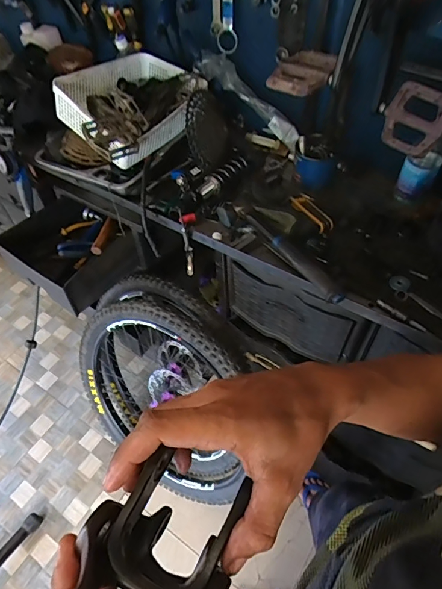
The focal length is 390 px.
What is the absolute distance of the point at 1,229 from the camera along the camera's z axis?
1.768 meters

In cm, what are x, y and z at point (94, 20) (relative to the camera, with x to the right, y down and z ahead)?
(-35.8, -77.4, 109.1)

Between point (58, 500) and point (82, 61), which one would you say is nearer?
point (82, 61)

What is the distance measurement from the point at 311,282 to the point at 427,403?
0.424 m

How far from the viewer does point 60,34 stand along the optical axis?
4.103ft

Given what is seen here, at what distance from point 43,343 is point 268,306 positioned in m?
1.206

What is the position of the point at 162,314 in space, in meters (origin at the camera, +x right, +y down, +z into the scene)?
(-0.151, 0.051, 1.000)

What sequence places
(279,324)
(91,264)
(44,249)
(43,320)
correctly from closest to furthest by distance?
(279,324) → (91,264) → (44,249) → (43,320)

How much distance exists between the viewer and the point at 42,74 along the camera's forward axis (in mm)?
1192

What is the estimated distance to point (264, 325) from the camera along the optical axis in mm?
981

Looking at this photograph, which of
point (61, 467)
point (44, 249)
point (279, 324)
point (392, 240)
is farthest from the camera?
point (61, 467)

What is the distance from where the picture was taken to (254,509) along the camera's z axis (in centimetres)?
24.0

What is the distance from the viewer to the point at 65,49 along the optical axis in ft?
4.127

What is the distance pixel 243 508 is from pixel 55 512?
1.323 metres

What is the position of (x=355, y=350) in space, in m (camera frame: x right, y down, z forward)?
(0.293, 0.123, 0.841)

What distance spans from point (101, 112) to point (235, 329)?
62.0 centimetres

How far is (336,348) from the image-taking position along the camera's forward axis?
875 mm

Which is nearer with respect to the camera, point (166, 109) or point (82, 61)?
point (166, 109)

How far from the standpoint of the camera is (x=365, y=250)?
2.688ft

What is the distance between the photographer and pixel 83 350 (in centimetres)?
126.3

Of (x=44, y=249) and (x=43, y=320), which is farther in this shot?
(x=43, y=320)

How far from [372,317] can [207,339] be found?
403 millimetres

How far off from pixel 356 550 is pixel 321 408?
21.8cm
